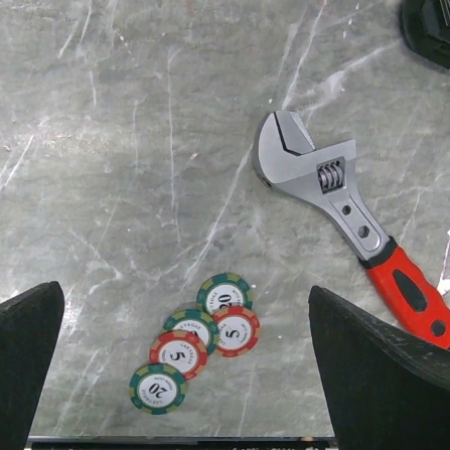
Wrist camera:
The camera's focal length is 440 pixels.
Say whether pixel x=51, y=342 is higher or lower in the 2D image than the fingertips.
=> lower
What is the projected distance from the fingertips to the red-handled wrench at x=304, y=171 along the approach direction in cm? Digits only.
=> 13.5
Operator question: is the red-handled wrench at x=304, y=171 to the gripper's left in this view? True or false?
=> false
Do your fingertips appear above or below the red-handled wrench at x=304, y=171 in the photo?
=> below
